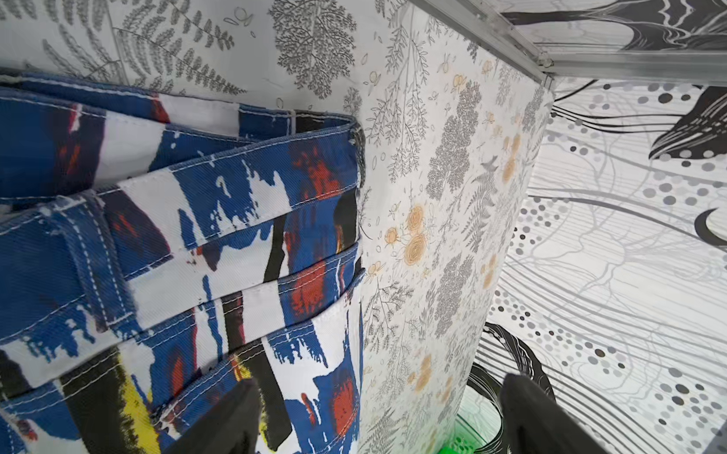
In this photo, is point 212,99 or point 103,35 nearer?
point 103,35

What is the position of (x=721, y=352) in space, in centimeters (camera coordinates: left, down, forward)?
(-55.4, 18.1, 42.6)

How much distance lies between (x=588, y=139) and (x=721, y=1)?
0.801 feet

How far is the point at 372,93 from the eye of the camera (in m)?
0.233

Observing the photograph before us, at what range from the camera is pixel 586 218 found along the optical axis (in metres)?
0.529

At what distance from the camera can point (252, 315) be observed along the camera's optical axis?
0.622ft

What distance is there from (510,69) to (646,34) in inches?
7.60

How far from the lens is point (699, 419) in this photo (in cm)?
45.7

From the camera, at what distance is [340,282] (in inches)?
9.08

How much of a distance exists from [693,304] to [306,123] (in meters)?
0.642

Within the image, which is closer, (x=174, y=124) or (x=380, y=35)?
(x=174, y=124)

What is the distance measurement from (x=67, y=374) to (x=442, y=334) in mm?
466

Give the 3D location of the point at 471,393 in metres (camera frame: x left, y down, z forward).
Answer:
(-0.282, 0.407, 0.758)

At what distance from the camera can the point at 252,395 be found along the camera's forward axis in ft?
0.302

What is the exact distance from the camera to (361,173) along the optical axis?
0.743 feet

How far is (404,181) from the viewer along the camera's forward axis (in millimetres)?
296

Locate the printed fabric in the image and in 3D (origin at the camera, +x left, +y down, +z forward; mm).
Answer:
[181, 253], at (88, 12, 148)

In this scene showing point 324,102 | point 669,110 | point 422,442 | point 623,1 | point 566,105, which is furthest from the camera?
point 422,442
